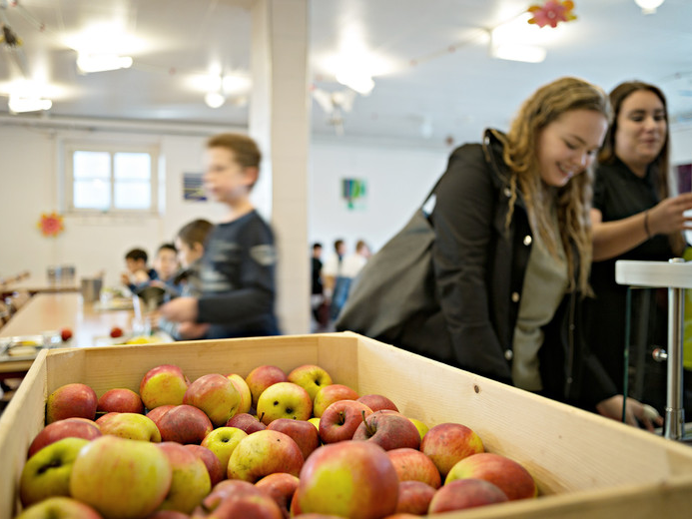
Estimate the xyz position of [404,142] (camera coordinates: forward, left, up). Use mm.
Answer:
(11538, -1193, 2379)

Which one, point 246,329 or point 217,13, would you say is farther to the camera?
point 217,13

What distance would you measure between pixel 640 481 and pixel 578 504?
0.14 meters

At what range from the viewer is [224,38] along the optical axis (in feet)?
18.6

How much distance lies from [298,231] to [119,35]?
300 centimetres

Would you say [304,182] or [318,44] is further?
[318,44]

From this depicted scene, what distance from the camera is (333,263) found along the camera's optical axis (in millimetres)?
9795

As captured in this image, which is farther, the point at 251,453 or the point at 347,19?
the point at 347,19

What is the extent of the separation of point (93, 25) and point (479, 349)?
537 cm

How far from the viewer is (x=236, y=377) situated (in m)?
0.96

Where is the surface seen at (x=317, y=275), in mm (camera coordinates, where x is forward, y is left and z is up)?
(8589, 438, -249)

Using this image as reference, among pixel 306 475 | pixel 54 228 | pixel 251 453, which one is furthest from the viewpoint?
pixel 54 228

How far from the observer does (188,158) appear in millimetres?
9953

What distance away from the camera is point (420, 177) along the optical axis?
38.9 ft

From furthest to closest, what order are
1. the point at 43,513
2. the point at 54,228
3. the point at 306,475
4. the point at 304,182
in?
the point at 54,228, the point at 304,182, the point at 306,475, the point at 43,513

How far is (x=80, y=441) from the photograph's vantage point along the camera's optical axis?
0.63 m

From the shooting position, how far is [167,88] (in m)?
7.50

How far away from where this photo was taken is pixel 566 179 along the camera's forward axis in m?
1.63

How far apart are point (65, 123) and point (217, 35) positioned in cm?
492

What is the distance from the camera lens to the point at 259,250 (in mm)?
2094

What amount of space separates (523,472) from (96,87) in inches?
315

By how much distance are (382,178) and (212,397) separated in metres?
10.9

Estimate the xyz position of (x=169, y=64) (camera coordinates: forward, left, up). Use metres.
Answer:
(6.53, 2.04, 2.25)
